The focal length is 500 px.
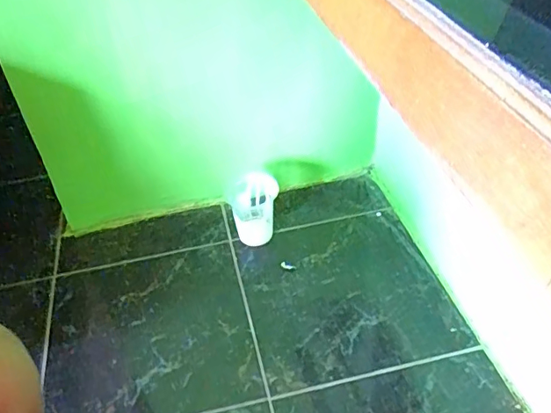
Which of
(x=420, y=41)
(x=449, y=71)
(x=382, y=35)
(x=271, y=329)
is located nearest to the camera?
(x=449, y=71)

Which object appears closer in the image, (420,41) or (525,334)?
(420,41)

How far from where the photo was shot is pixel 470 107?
0.892ft

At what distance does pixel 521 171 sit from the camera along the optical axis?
0.239 m

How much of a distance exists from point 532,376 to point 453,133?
504mm

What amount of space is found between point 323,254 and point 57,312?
0.444m

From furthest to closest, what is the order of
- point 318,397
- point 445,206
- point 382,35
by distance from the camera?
point 445,206, point 318,397, point 382,35

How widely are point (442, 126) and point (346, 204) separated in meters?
0.641

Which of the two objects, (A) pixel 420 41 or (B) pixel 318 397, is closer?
(A) pixel 420 41

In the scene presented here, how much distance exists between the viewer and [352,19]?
0.412m

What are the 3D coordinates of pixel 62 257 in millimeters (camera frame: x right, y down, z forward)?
(-388, 92, 904)

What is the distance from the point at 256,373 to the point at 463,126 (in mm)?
506

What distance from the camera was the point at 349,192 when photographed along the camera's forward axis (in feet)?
3.168

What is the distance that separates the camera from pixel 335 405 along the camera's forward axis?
2.136 ft

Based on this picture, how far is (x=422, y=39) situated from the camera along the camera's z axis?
31.7 cm

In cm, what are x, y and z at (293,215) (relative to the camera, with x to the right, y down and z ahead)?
(3.3, 1.7, 92.7)

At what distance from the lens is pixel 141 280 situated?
842 millimetres

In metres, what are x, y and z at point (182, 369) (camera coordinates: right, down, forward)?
(-0.132, 0.231, 0.709)

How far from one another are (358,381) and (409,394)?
66mm

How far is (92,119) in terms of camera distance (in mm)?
862

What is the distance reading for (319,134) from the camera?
93.0cm

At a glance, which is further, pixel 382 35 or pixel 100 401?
pixel 100 401

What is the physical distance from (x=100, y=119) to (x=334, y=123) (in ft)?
1.357
